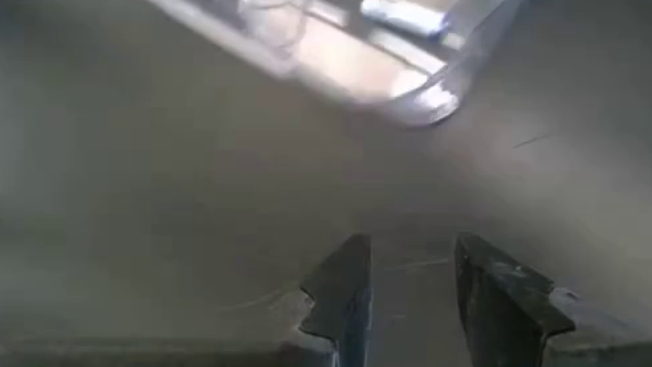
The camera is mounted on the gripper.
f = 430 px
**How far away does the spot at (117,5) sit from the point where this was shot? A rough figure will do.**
approximately 0.30 m

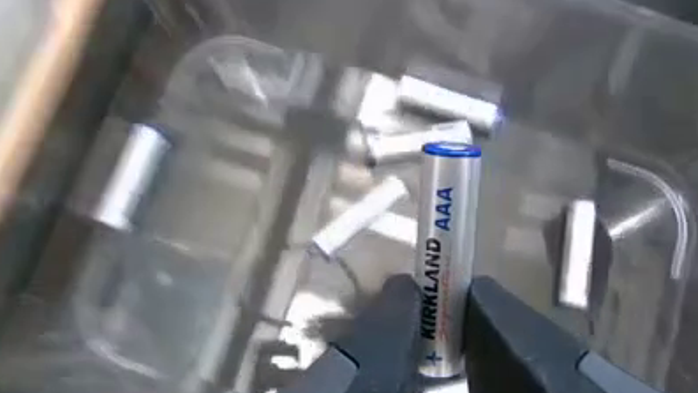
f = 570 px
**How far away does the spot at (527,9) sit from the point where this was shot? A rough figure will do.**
approximately 0.25 m

